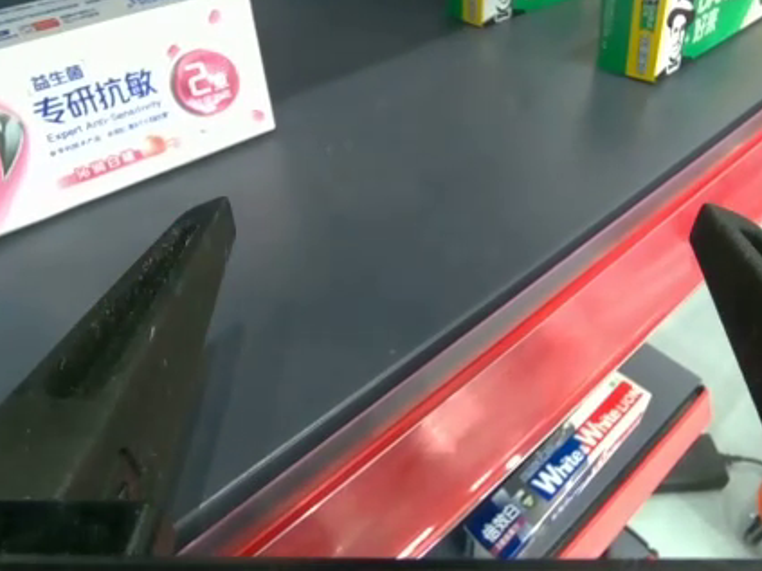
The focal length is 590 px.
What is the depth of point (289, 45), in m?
0.321
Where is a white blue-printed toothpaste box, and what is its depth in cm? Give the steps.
Pixel: (22, 108)
Edge pixels: (11, 8), (60, 211)
Apparent span = √((60 - 11)² + (211 - 8)²) = 209 px
Physical span ≈ 8.0 cm
Distance from the camera = focal length × physical span / apparent span = 590 × 8.0 / 209 = 22.6 cm
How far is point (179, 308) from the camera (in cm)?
10.2
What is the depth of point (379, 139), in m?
0.243
